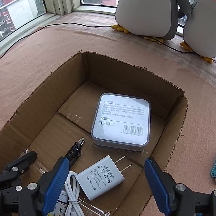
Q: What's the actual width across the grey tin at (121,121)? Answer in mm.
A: ~70 mm
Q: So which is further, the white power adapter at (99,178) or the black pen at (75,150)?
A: The black pen
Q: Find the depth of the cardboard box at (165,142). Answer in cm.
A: ~14.6 cm
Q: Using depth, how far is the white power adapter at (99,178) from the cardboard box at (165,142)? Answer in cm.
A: ~8.3 cm
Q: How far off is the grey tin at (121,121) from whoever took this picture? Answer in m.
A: ~0.166 m
